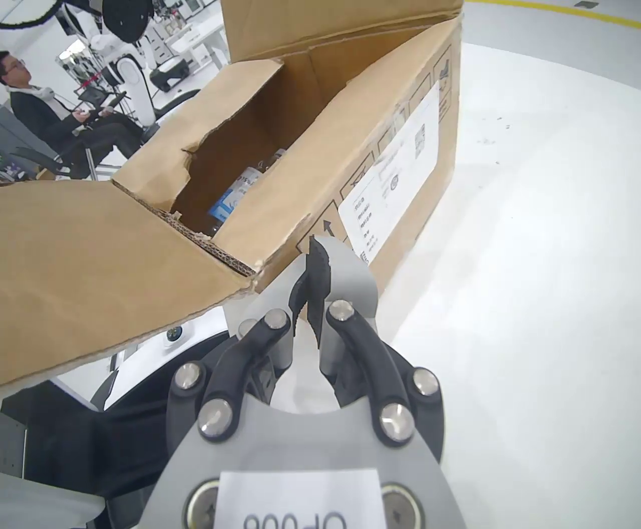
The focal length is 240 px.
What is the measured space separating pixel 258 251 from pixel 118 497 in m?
0.71

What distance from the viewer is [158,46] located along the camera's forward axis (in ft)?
12.29

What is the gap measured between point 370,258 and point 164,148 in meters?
0.26

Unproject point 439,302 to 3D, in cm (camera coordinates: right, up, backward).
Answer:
(12.4, -4.3, -22.6)

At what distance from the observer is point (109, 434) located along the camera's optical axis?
491 millimetres

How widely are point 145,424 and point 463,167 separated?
32.00 inches

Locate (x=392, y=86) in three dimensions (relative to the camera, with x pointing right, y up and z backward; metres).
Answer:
(0.053, 0.110, -0.147)

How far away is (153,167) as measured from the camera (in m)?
0.26

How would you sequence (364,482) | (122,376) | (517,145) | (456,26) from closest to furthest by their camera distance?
1. (364,482)
2. (456,26)
3. (517,145)
4. (122,376)

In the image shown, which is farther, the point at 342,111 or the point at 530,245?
the point at 530,245

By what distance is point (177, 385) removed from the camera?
0.217ft

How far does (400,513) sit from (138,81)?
2.60 m

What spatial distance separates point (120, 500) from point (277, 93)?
0.83 meters

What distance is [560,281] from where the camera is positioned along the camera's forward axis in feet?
0.63

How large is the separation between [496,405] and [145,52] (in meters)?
5.75

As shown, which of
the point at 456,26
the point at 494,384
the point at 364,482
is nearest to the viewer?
the point at 364,482

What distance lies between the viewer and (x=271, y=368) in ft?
0.27

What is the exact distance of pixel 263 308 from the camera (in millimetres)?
96

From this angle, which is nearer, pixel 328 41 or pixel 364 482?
pixel 364 482

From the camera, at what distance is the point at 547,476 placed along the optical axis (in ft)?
0.46

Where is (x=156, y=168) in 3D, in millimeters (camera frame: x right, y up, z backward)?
(-165, 97, -255)

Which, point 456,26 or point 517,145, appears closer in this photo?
point 456,26

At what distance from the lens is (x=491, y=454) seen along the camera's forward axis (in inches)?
6.33
